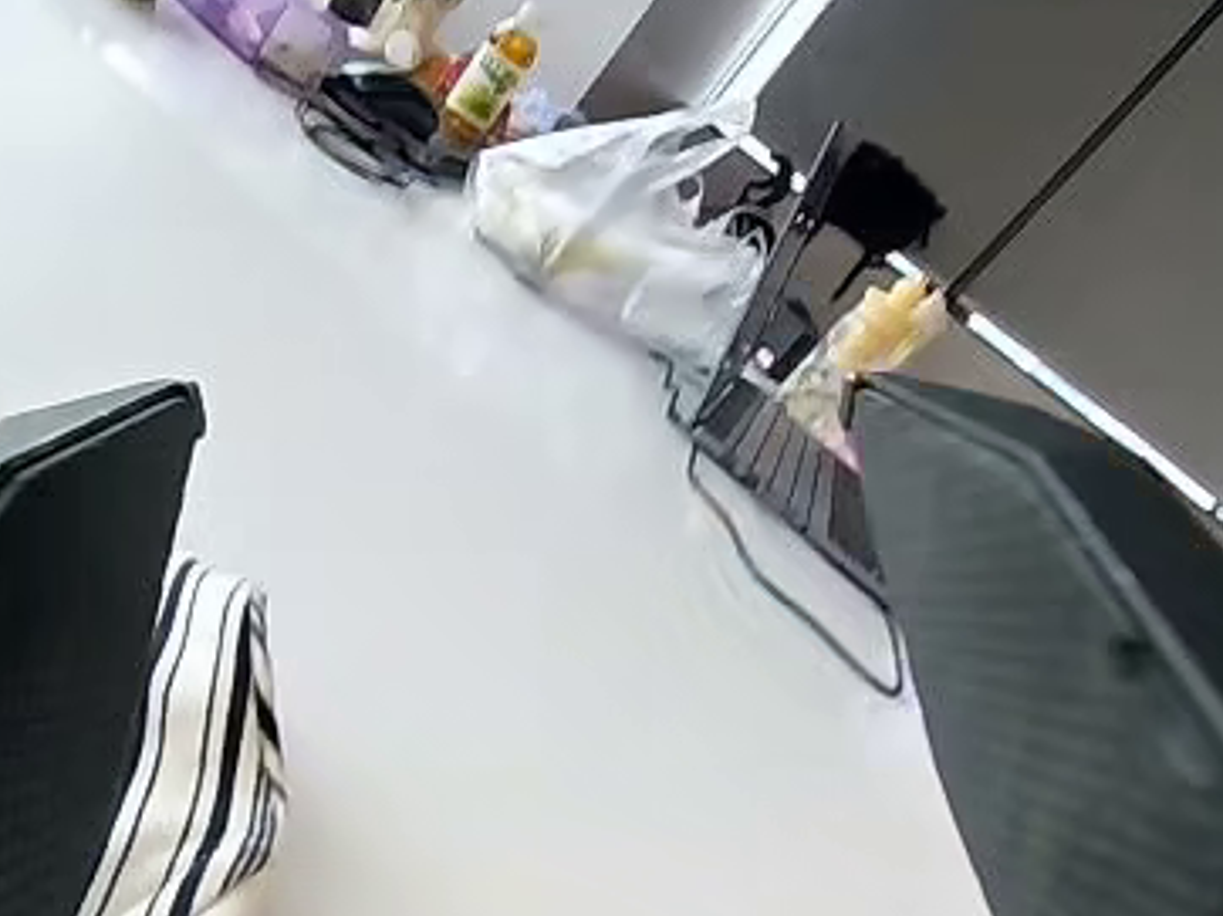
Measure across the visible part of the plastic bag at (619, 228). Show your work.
True span ≈ 16.7 cm
Edges: (606, 127), (633, 335)
Span in pixels = √((633 - 606)² + (335 - 127)²) = 210 px
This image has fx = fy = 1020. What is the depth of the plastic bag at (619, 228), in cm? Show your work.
Distance from the camera = focal length × true span / span in pixels = 1020 × 16.7 / 210 = 81.1 cm
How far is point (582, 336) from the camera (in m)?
0.799
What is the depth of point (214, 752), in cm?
22.3
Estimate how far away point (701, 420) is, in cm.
76.1
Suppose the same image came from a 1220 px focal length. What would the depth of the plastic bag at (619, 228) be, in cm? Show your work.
Distance from the camera = focal length × true span / span in pixels = 1220 × 16.7 / 210 = 97.0 cm
